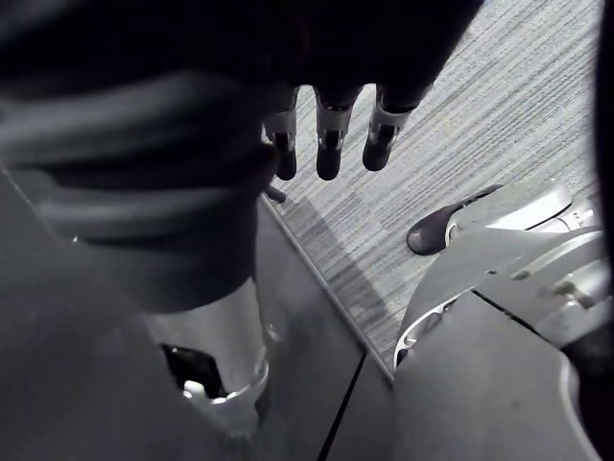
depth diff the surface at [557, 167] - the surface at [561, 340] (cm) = 37
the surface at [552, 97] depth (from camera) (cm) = 46
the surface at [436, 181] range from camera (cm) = 54
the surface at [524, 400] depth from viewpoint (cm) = 8
